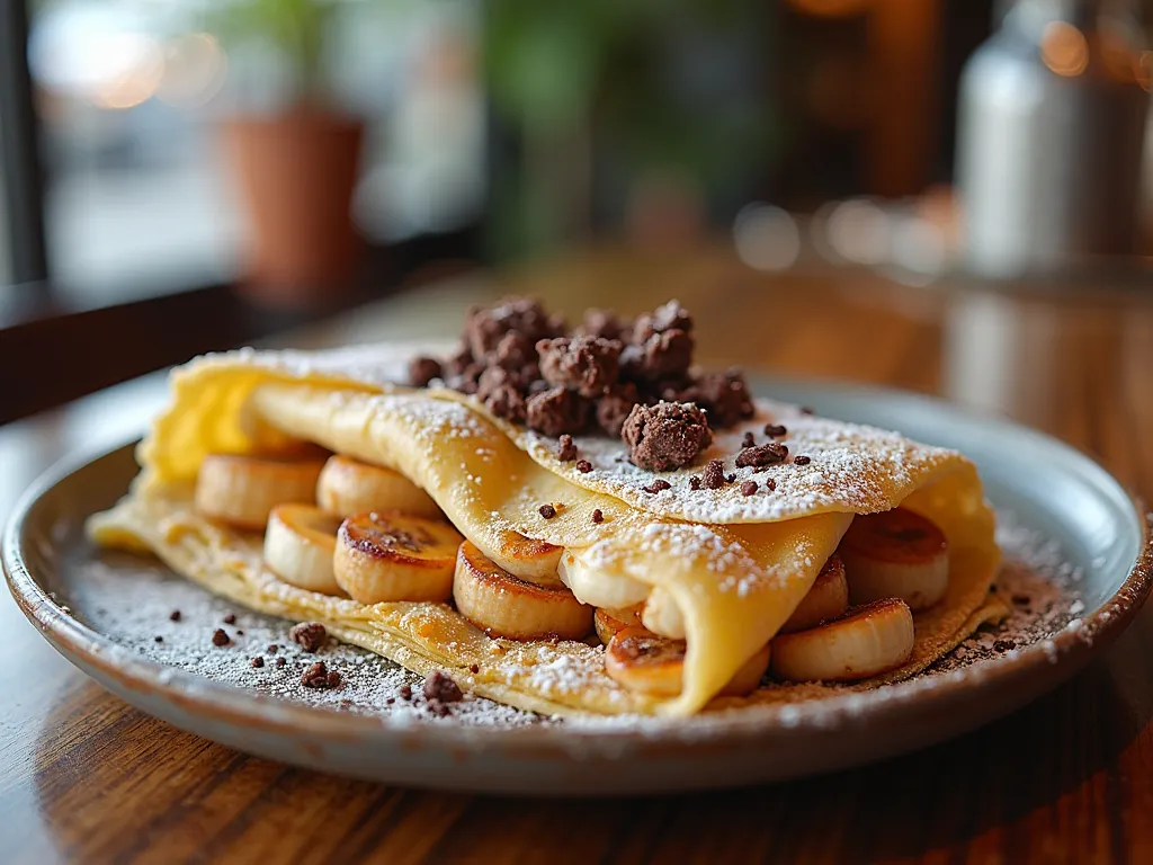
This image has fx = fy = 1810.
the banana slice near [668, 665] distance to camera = 35.3 cm
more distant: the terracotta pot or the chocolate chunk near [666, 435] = the terracotta pot
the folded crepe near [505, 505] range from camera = 40.4 cm
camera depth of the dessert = 39.2 cm
